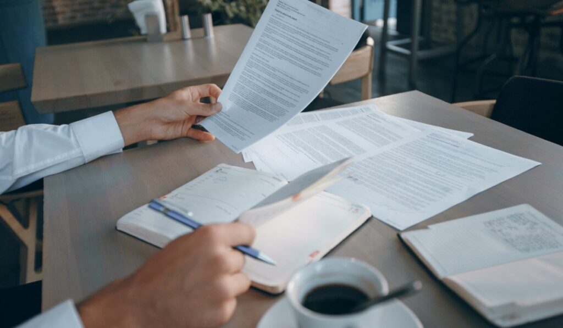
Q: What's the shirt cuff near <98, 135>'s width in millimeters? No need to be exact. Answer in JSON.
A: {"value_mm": 58}
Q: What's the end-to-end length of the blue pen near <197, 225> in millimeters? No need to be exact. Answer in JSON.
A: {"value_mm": 142}
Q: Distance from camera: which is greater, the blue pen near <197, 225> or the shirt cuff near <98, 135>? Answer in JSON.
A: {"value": "shirt cuff"}
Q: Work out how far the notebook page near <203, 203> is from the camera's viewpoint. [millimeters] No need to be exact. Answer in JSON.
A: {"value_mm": 752}
